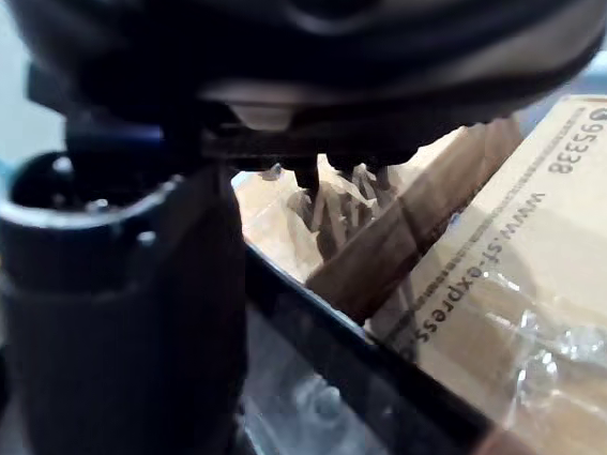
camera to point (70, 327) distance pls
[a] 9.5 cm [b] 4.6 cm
[b]
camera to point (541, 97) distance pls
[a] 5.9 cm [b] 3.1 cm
[a]
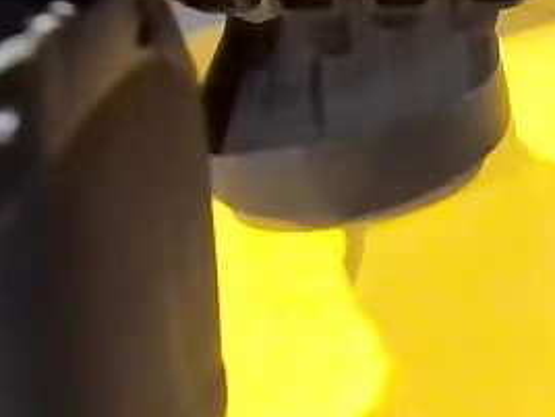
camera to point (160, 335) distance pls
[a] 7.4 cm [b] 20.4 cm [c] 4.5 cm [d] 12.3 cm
[a]
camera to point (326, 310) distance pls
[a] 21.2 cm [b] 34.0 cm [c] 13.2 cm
[a]
